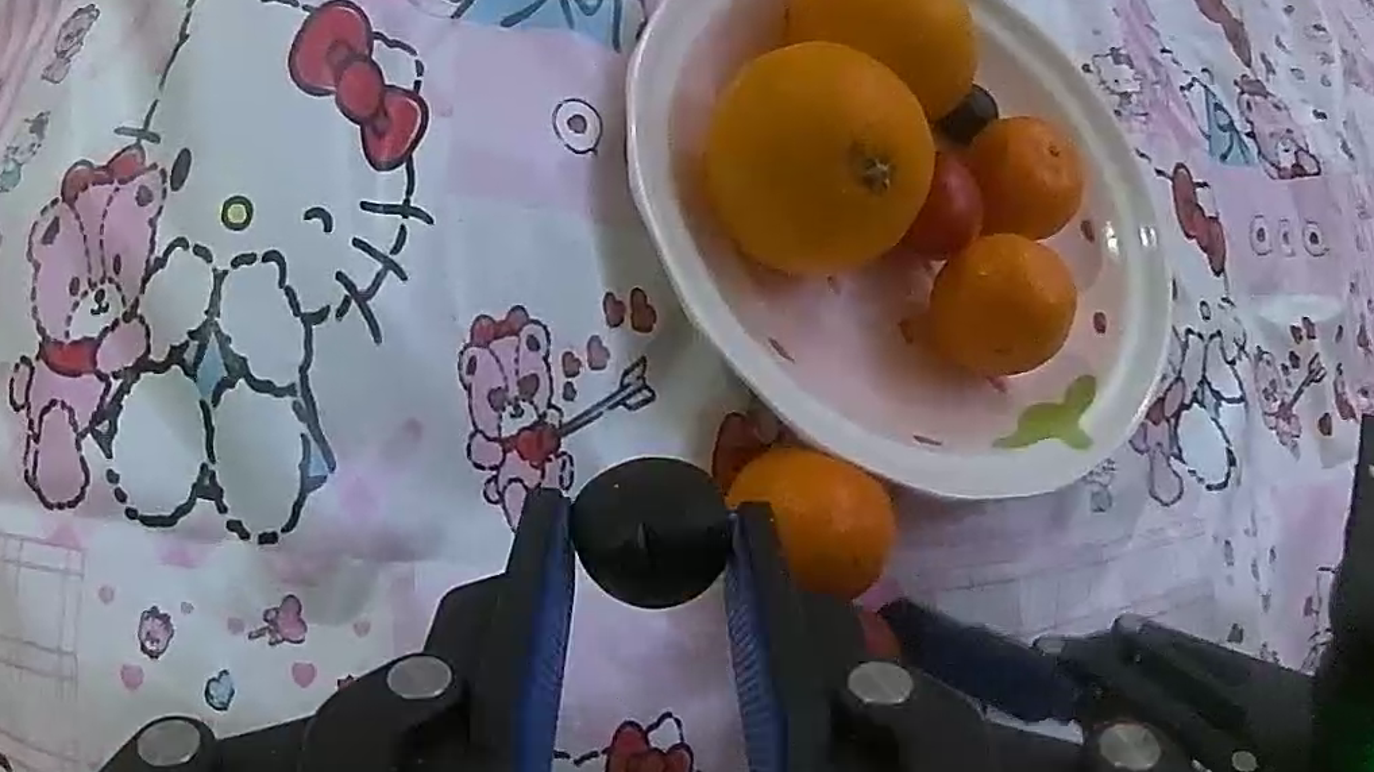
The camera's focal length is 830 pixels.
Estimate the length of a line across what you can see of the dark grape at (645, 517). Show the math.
True span ≈ 2.2 cm
Edge pixels: (624, 463), (680, 604)
Span in pixels = √((680 − 624)² + (604 − 463)²) = 152 px
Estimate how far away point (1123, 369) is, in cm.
23.9
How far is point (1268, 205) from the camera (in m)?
0.316
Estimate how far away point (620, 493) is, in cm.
11.5
